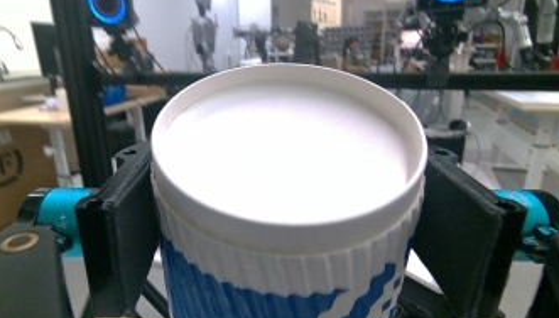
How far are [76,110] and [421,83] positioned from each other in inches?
39.75

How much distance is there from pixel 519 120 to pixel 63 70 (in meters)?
3.27

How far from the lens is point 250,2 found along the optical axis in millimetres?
4929

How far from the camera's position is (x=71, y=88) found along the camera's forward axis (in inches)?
43.67

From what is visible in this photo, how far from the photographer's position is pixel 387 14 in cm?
533.6

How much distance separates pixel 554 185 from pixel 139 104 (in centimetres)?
306.9

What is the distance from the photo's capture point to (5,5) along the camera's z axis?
9.676 ft

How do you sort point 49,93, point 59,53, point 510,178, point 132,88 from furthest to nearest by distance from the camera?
point 510,178 → point 49,93 → point 132,88 → point 59,53

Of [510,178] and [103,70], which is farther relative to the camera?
[510,178]

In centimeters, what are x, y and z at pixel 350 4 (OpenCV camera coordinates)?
(99.6, -220.1, 533.0)

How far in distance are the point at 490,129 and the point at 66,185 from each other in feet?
10.99

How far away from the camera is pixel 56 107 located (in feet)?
6.59

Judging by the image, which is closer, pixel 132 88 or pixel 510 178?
pixel 132 88

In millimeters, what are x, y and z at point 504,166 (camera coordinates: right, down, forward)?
(1883, 65, 3244)

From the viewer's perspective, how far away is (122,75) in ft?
3.53

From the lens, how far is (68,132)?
6.518ft

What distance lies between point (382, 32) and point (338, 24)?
0.64 meters

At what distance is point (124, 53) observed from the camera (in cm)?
106.2

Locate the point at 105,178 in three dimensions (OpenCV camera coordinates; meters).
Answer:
(-0.598, 0.067, 1.211)

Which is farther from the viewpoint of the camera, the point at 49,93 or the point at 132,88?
the point at 49,93

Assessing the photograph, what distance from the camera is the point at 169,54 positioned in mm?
4614

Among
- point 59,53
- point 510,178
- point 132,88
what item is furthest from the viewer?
point 510,178

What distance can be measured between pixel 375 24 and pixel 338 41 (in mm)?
563
